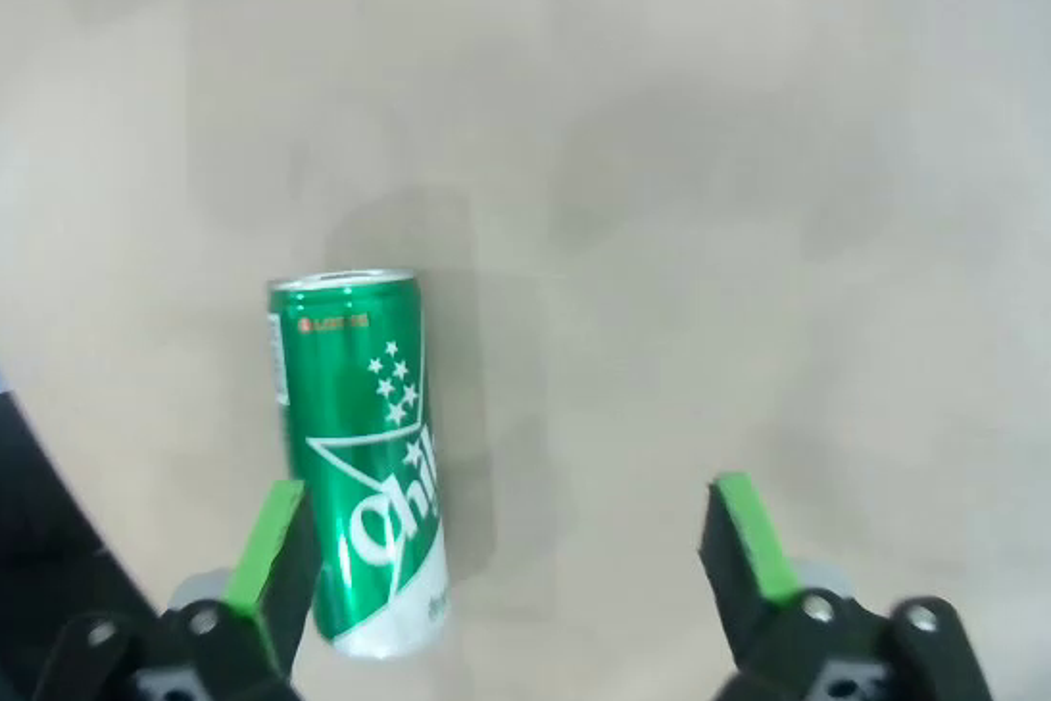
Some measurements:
What depth would a depth sensor at the camera report for the green can at column 344, row 329? Tell me briefly.
Approximately 21.2 cm.
Estimate the green can at column 344, row 329's real width, not how big it looks in the image. Answer in a sentence.
My estimate is 4.7 cm.
